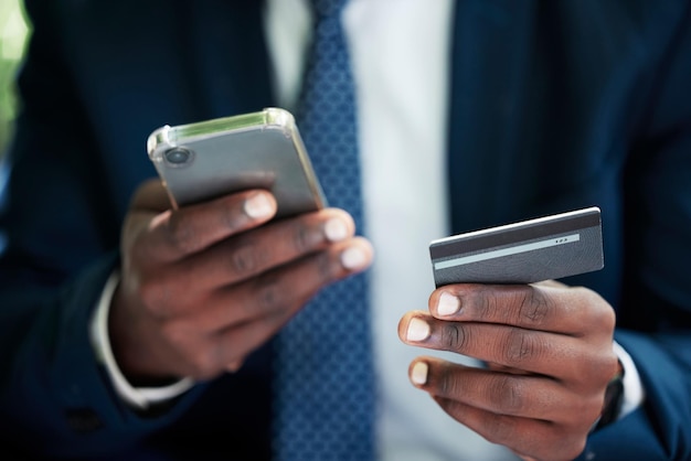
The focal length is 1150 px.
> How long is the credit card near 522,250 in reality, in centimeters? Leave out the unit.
7.9
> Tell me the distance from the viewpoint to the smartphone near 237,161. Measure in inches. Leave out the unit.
23.7
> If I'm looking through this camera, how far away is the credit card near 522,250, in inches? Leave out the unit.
20.7
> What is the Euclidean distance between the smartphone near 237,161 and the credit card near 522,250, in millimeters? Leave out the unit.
163
